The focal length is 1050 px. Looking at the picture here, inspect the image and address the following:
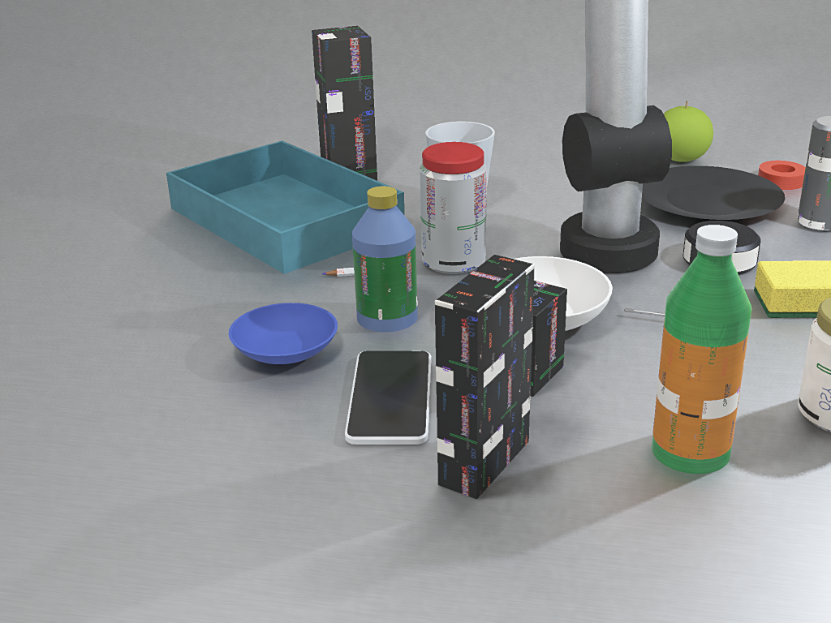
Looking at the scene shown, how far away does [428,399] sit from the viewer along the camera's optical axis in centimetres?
97.2

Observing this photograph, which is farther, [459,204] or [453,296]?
[459,204]

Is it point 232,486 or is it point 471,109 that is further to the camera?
point 471,109

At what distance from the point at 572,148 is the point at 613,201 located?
0.077 meters

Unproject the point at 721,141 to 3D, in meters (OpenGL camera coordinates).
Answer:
(0.467, 0.259, -1.596)

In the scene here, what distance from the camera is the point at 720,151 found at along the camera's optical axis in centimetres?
155.8

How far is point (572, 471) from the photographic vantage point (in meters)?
0.882

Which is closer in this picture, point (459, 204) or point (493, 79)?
point (459, 204)

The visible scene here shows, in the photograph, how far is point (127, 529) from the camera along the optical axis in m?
0.830

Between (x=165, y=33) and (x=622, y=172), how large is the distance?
1453 millimetres

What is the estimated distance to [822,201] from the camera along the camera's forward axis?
4.180ft

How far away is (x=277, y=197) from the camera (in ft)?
4.696

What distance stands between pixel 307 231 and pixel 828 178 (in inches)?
24.70

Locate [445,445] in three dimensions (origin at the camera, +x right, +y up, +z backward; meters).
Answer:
(0.024, -0.108, -0.845)

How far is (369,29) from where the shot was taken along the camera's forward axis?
90.01 inches

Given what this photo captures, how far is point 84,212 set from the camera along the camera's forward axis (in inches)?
55.51

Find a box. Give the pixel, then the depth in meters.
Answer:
(484, 373), 0.804 meters

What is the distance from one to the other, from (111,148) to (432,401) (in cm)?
88.9
